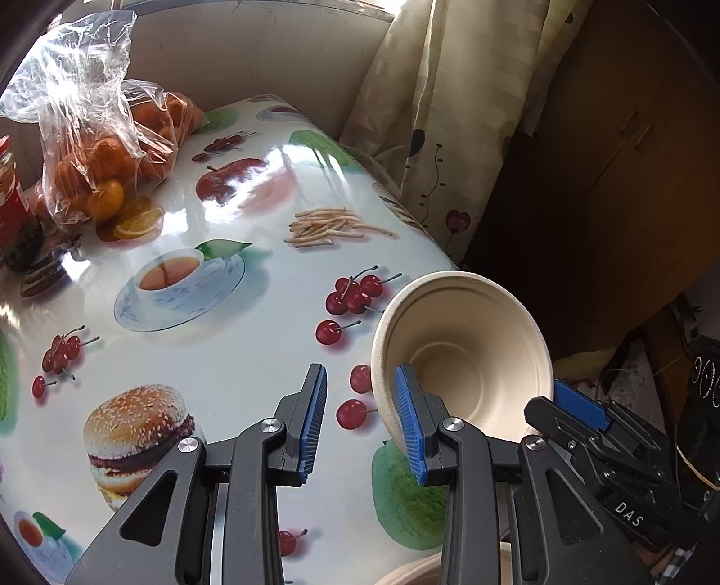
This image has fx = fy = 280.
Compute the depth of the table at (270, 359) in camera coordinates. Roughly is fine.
17 centimeters.
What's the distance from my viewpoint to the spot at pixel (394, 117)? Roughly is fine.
47 centimeters.
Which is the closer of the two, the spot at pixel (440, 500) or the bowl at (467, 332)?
The spot at pixel (440, 500).
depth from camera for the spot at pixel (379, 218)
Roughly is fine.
25 centimeters.
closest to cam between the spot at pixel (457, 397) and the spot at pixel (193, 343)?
The spot at pixel (193, 343).
